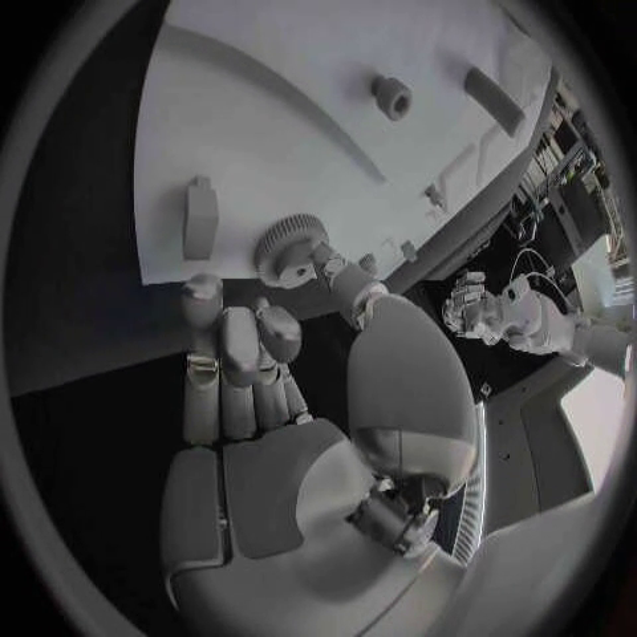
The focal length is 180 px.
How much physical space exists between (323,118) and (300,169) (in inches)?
1.01

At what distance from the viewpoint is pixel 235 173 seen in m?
0.070

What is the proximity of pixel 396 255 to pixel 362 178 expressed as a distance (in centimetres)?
19.9

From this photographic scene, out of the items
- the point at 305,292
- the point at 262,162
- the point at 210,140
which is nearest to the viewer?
the point at 210,140

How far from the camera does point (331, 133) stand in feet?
0.239

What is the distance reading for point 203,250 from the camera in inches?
2.54

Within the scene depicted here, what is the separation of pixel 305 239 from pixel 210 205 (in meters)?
0.071

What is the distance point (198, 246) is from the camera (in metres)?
0.061

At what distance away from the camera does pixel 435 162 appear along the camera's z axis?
0.115m

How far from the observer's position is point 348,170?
0.098 metres

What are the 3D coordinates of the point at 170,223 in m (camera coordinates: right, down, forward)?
(-0.075, -0.040, 0.070)

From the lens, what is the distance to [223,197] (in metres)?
0.077

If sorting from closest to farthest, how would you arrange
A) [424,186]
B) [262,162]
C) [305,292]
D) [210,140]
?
[210,140] < [262,162] < [424,186] < [305,292]

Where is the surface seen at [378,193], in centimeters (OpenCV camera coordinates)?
(5.3, -8.2, 12.7)

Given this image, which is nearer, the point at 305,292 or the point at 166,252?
the point at 166,252

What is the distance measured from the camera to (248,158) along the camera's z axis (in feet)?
0.221

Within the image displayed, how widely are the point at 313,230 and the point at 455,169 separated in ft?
0.526

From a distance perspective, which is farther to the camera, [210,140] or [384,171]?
[384,171]

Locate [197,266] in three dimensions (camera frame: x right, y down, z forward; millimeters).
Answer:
(-78, -28, 103)

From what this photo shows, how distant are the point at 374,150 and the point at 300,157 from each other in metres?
0.041

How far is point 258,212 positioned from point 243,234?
16 mm

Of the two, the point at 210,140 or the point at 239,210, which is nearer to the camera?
the point at 210,140

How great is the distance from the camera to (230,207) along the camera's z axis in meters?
0.084
